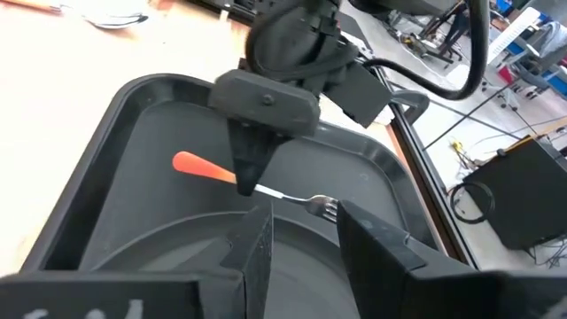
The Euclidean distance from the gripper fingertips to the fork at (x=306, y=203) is 19.0 centimeters.
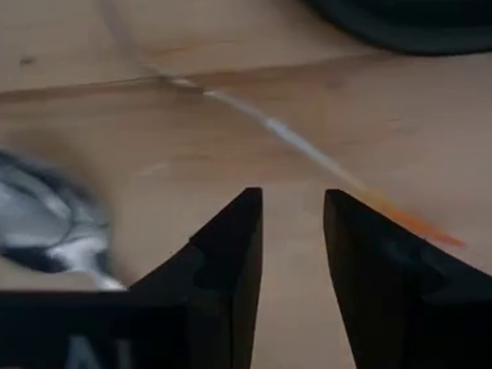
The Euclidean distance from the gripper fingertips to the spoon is 10.6 centimeters.
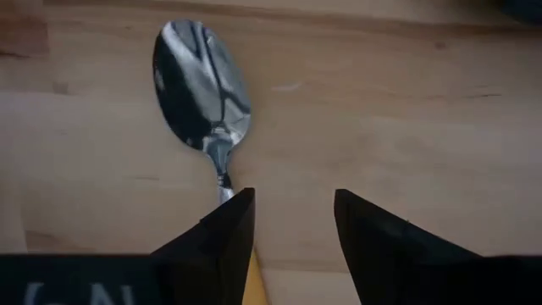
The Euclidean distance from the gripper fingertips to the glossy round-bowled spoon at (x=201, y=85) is 6.7 centimeters.
